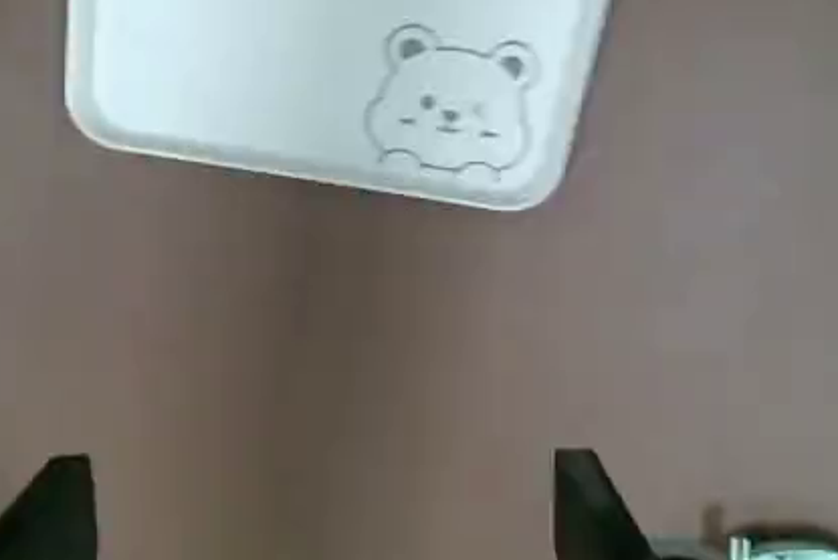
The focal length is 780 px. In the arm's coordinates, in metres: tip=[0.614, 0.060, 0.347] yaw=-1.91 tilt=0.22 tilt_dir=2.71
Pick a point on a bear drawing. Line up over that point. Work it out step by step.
Bear drawing: pixel (445, 112)
Going straight down, the gripper lands at: (373, 86)
Gap right in the picture: about 0.044 m
Gap up in the picture: about -0.017 m
Picture right, in the arm's axes = (cos(yaw), sin(yaw)) = (cos(-1.91), sin(-1.91)) = (-0.333, -0.943)
Picture up, in the arm's axes = (-sin(yaw), cos(yaw)) = (0.943, -0.333)
Move = gap right * picture right + gap up * picture up = 0.044 * (-0.333, -0.943) + (-0.017) * (0.943, -0.333) = (-0.031, -0.036) m
Target = tip + move = (0.614, 0.060) + (-0.031, -0.036) = (0.583, 0.024) m
Distance to move = sqrt((-0.031)^2 + (-0.036)^2) = 0.048 m
Already lined up (within 0.02 m)? 0.048 >= 0.02, so no
